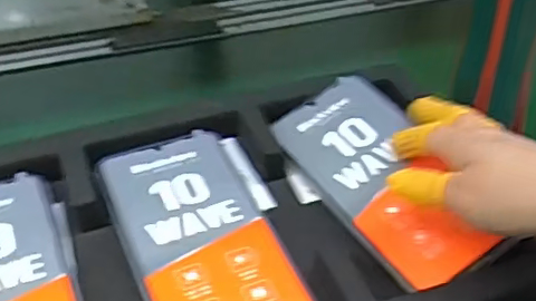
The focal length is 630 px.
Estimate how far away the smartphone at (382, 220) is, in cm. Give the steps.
Edges: (315, 95), (456, 277)
Real size across the line of sight: about 14.2 cm
Size in pixels = sqrt((456 - 315)^2 + (277 - 95)^2) = 230 px
Distance = focal length * real size / size in pixels = 630 * 14.2 / 230 = 38.9 cm
